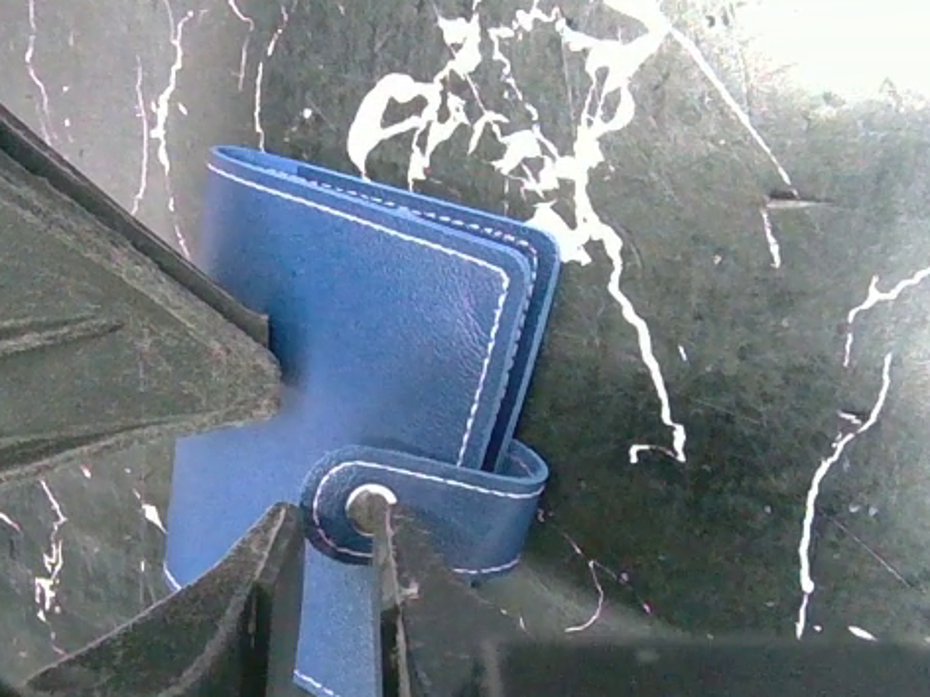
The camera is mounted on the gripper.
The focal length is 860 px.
What is the separation between the fingertips and the blue cover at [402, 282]?
Answer: approx. 0.044 m
